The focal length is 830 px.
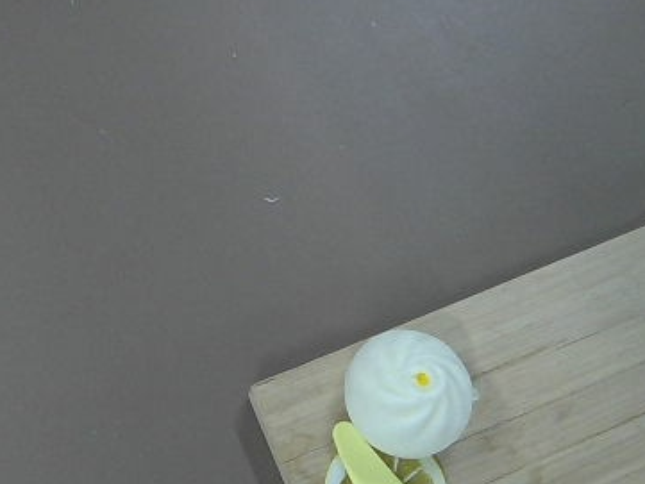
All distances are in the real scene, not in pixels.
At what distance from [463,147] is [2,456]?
0.298 meters

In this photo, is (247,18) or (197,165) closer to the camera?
(197,165)

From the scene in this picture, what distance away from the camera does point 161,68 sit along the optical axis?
479mm

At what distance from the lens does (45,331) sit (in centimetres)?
41.6

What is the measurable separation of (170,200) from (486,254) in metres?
0.174

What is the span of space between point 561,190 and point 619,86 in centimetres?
8.0

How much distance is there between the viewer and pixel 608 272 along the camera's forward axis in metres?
0.450

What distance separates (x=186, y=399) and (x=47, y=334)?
0.261 ft

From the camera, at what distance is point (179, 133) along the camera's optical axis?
46.6 centimetres

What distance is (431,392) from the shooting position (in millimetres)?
373

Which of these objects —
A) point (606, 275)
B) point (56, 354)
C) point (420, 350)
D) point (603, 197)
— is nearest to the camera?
point (420, 350)

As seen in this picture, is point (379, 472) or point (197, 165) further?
point (197, 165)

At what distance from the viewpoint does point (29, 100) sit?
462mm

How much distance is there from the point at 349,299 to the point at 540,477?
127mm

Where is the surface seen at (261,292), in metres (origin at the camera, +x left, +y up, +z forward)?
(0.032, -0.026, 0.437)

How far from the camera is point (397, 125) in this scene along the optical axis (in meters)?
0.484

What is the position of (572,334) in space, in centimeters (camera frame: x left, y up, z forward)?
(-12.6, -4.7, 43.5)

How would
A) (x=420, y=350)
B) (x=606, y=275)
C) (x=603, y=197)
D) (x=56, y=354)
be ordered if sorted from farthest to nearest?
1. (x=603, y=197)
2. (x=606, y=275)
3. (x=56, y=354)
4. (x=420, y=350)

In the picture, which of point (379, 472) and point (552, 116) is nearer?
point (379, 472)

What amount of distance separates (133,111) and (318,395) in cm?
19.3

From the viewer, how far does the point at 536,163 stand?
485mm

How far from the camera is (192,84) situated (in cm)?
47.8

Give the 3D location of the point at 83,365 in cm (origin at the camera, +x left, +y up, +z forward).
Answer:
(12.1, -6.3, 41.2)
